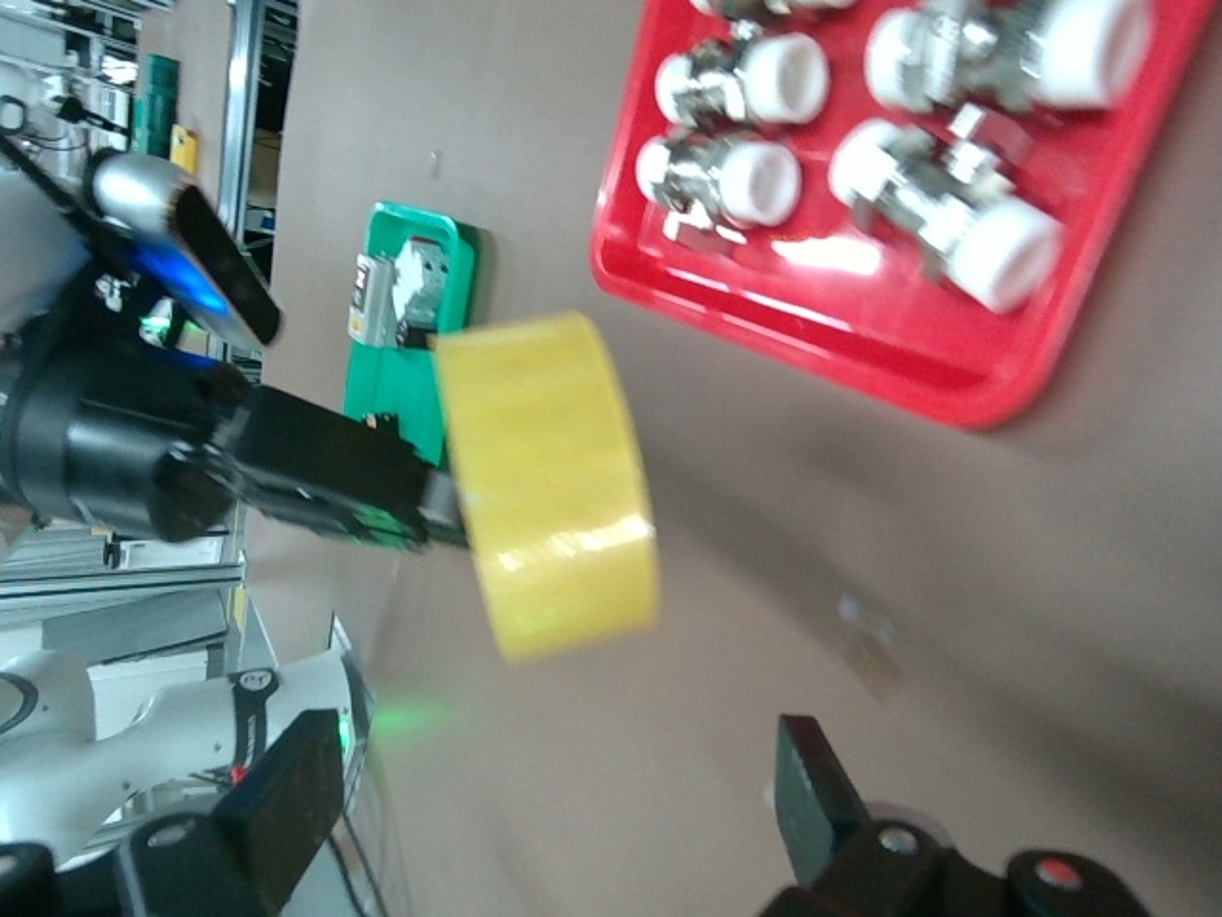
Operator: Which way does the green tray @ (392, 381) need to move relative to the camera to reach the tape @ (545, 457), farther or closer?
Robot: closer
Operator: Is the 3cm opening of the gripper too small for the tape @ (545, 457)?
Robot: yes
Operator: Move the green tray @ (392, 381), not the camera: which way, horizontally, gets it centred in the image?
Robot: right
